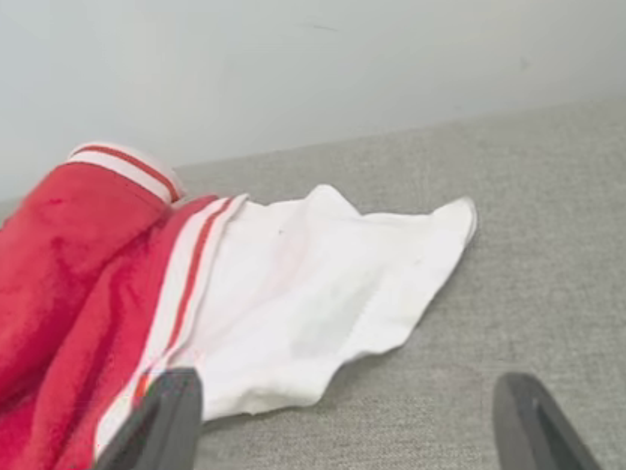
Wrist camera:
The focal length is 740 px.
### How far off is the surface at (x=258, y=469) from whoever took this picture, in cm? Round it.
around 22cm

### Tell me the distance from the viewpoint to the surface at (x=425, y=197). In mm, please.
around 317mm

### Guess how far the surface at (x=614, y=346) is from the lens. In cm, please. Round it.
around 23cm

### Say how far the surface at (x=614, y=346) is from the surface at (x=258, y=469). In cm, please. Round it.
around 12cm

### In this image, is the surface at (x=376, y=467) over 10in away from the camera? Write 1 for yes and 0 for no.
0

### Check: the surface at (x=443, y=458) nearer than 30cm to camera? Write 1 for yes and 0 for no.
1

